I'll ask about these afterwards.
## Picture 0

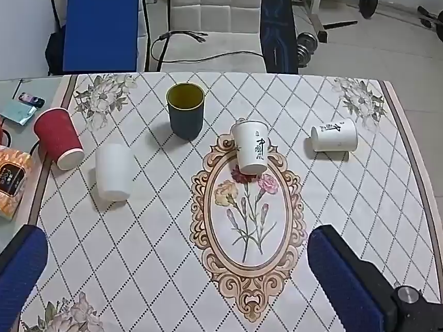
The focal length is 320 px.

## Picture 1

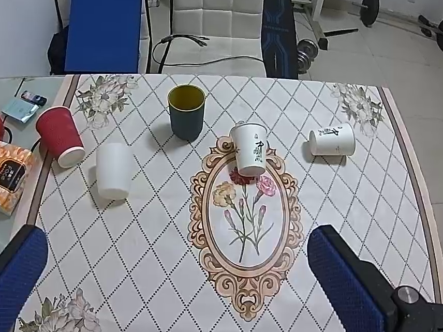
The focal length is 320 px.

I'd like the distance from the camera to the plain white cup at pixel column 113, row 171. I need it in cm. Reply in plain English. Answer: Looking through the camera, the plain white cup at pixel column 113, row 171 is about 55.8 cm away.
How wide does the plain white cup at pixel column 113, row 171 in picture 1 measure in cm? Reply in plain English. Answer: Edge to edge, the plain white cup at pixel column 113, row 171 in picture 1 spans 7.2 cm.
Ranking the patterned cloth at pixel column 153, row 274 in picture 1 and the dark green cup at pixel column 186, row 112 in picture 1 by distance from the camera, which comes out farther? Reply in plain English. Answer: Between the patterned cloth at pixel column 153, row 274 in picture 1 and the dark green cup at pixel column 186, row 112 in picture 1, the more distant from the lens is the dark green cup.
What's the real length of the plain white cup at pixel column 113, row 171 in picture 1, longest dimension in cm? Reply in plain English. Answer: The estimated length of the plain white cup at pixel column 113, row 171 in picture 1 is 11.0 cm.
